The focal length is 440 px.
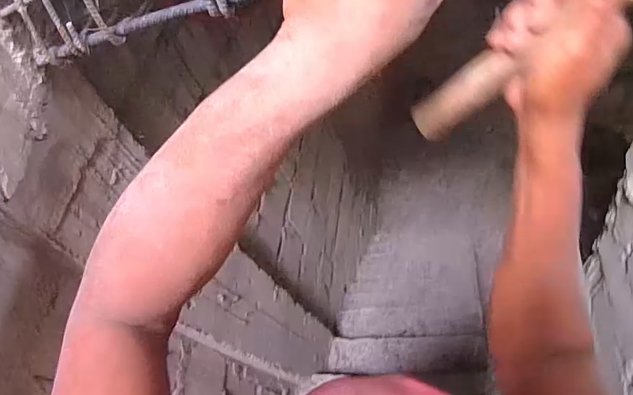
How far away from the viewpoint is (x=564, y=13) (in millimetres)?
240

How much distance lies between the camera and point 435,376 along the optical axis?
1628 mm

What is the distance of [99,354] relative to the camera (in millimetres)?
229

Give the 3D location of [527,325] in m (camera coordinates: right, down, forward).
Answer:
(0.175, 0.114, 0.335)

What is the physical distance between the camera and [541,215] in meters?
0.310

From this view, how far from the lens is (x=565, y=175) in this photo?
0.291 metres

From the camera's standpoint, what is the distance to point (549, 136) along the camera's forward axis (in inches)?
11.02

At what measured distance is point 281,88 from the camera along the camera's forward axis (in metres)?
0.231

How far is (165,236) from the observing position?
25.6cm

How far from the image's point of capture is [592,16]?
219mm

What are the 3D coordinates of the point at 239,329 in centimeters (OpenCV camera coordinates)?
(-22.5, 37.7, 121.0)
